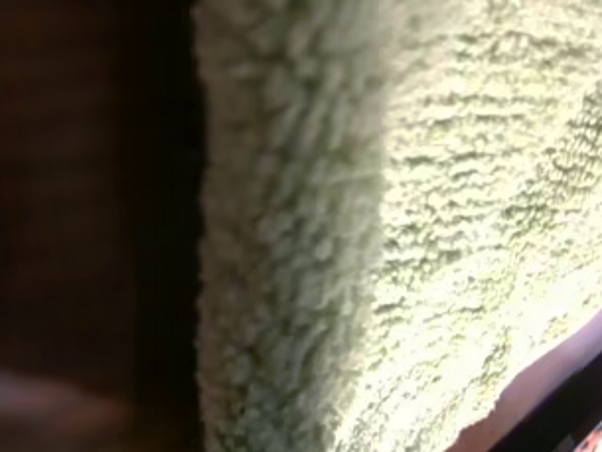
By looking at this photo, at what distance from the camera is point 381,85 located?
0.073 m

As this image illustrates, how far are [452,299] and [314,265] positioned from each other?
0.209ft

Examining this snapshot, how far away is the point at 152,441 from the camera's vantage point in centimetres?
8.0

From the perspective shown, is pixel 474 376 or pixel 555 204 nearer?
pixel 555 204

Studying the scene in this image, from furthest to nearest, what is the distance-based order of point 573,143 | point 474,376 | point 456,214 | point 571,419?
point 571,419, point 474,376, point 573,143, point 456,214

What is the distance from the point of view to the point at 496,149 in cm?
11.0

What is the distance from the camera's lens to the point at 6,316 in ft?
0.171

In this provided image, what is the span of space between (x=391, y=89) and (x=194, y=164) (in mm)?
29

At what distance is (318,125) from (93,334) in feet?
0.100

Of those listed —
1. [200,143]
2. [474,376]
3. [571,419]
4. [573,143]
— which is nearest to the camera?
[200,143]

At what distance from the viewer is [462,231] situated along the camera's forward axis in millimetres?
119

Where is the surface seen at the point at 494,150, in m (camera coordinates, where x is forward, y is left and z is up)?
(0.109, -0.032, 0.012)

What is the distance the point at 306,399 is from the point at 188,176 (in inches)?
1.40

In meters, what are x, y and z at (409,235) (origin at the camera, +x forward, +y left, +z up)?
(0.103, -0.017, -0.002)

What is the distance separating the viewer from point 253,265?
0.242 ft

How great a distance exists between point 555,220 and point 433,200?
63 mm

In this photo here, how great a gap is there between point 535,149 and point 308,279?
6.4 centimetres

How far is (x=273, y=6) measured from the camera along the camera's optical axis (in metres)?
0.056

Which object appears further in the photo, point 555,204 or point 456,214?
point 555,204

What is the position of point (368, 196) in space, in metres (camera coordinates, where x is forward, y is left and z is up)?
(0.079, -0.008, 0.004)

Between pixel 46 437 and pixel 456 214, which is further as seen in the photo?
pixel 456 214

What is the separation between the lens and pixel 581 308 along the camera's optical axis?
0.710 ft

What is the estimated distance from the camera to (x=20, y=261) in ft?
0.164
